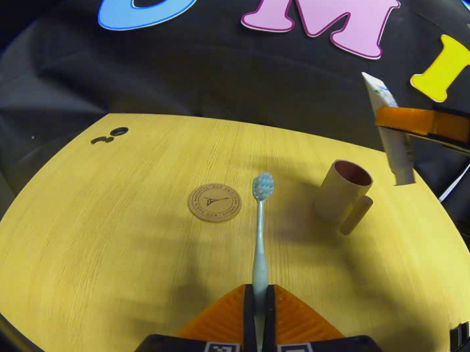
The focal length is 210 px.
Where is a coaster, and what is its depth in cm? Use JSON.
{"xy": [214, 202], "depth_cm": 34.3}
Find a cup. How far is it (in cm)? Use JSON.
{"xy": [342, 192], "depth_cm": 31.4}
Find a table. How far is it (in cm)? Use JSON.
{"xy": [103, 251], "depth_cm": 22.4}
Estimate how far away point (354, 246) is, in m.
0.320
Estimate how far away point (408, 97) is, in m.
0.458
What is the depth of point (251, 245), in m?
0.294
